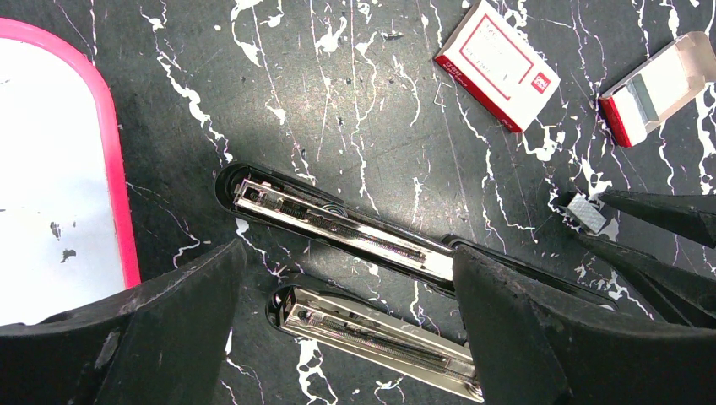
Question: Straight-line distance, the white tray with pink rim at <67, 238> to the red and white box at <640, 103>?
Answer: roughly 31.7 cm

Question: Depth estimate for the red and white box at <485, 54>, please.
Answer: roughly 20.3 cm

